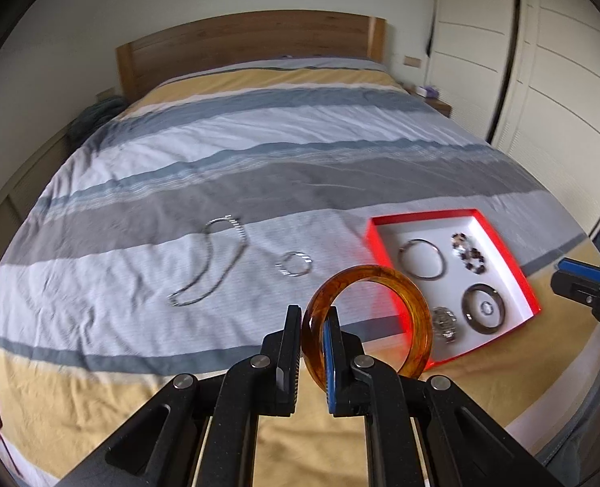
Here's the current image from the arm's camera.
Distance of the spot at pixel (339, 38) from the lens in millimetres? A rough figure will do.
1238
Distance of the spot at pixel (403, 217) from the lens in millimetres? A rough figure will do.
326
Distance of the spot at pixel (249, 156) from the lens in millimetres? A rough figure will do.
497
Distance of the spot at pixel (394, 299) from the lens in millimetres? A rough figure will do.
269
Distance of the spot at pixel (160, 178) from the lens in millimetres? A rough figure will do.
472
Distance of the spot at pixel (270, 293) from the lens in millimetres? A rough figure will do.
279
